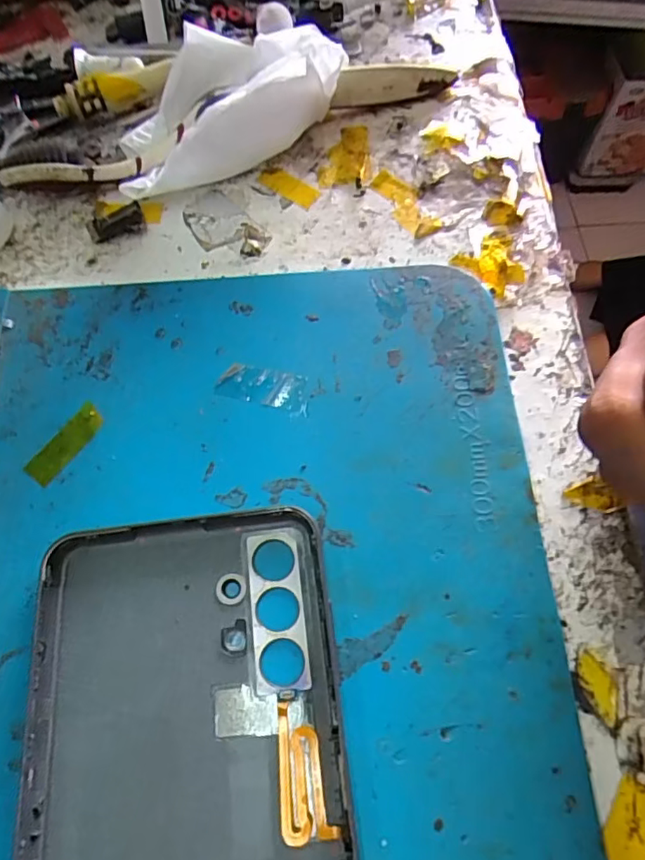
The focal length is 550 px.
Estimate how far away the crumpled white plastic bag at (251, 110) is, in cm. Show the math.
Edge pixels: (121, 192), (341, 46)
True size ≈ 9.9 cm
Apparent size = √((341 - 121)² + (192 - 46)²) = 264 px
Distance from the camera = focal length × true size / apparent size = 550 × 9.9 / 264 = 20.6 cm
